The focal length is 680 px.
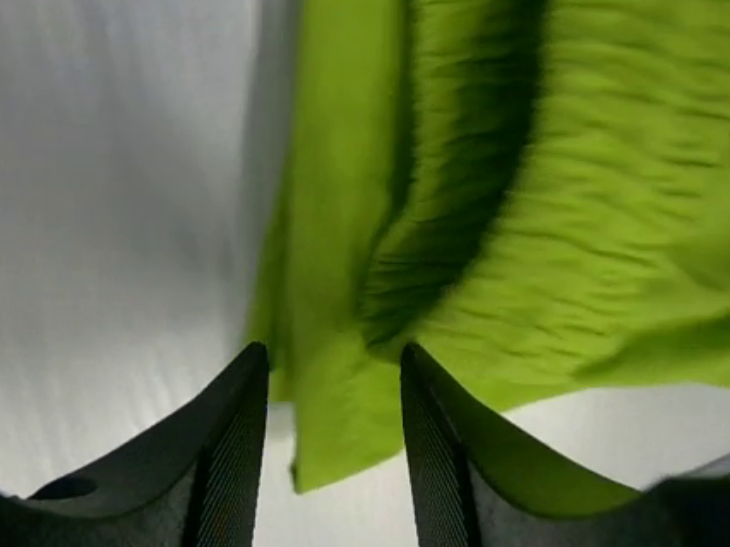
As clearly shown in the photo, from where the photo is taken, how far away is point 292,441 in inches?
7.74

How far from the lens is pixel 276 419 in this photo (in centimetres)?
18.9

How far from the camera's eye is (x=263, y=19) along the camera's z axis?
0.13 m

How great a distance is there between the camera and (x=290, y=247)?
14.8 cm

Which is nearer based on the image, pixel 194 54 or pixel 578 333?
pixel 194 54

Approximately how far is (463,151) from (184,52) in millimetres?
60

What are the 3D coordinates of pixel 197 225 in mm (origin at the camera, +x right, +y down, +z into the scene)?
(-37, -11, 148)

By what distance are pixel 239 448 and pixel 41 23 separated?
0.264ft

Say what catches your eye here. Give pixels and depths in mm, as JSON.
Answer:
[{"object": "green cloth", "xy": [619, 175], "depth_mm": 132}]

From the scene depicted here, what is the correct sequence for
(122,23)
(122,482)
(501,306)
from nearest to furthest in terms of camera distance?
(122,482) < (122,23) < (501,306)

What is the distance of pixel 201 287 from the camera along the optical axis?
0.16 metres

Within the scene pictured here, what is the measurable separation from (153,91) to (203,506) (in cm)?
8.2

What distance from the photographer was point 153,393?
16.5 cm

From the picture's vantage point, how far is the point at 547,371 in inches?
6.27

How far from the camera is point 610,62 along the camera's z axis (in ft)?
0.40

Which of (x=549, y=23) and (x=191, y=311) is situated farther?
(x=191, y=311)

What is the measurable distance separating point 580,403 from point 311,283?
0.15 metres

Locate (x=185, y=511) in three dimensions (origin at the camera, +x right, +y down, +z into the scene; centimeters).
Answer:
(-2.0, 2.7, 7.4)
